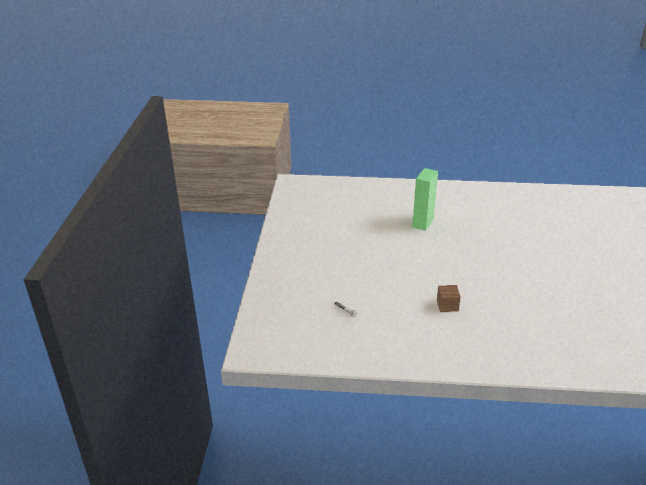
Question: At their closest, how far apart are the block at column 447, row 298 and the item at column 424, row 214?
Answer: 18.0 centimeters

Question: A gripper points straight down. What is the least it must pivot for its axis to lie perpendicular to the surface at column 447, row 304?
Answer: 90 deg

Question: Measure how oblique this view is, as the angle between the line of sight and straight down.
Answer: 55 deg

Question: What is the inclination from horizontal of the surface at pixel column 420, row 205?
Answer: 90 deg

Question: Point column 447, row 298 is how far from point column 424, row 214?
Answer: 21.0 centimeters

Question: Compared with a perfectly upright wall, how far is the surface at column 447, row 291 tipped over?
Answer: 90 deg

